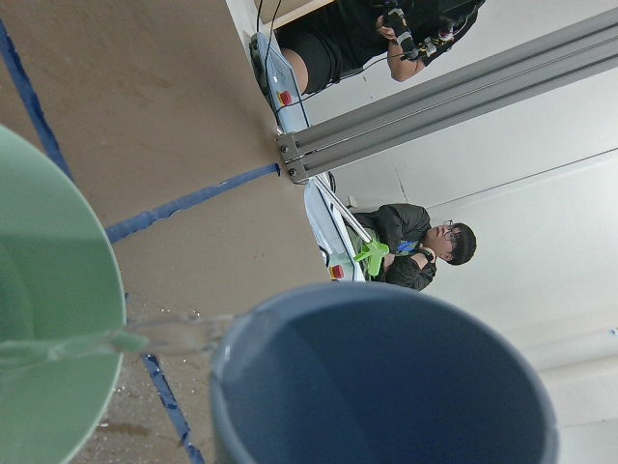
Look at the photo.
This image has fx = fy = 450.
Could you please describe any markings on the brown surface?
The brown surface is marked with strips of blue tape and has some wet-looking spots and droplets.
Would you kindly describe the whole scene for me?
A pale green container and a dark blue-grey container are close to the camera, with clear liquid between them, above a brown surface marked with tape. The view is turned sideways, and a long metal bar crosses the background. Two people in dark clothes are in a room with white walls, one of them wearing glasses.
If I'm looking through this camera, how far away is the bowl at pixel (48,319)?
18.0 centimeters
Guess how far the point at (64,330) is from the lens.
17.8 centimeters
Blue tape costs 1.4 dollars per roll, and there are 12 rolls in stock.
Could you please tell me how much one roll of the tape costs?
1.4 dollars
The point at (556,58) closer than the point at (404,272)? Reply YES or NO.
YES
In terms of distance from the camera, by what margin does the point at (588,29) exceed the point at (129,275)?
21.3 centimeters
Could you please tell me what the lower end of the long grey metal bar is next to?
The end of the metal bar is next to the end of a strip of blue tape on the brown surface.
